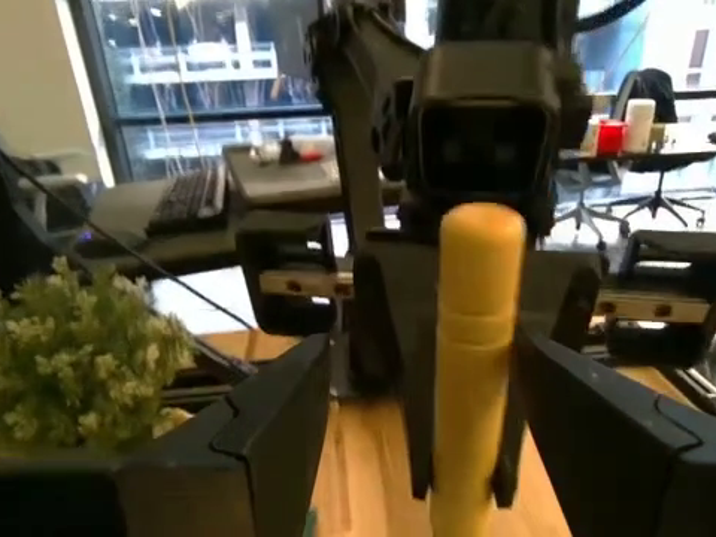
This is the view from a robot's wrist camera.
pixel (276, 161) depth estimate ... 45.3 inches
pixel (33, 476) depth estimate ... 1.4 inches
pixel (457, 339) depth estimate ... 4.0 inches
Euclidean pixel (284, 300)–pixel (33, 476) ... 7.2 inches
range pixel (261, 130) to pixel (457, 339) ... 143.6 inches
distance camera to pixel (17, 212) ... 18.5 inches
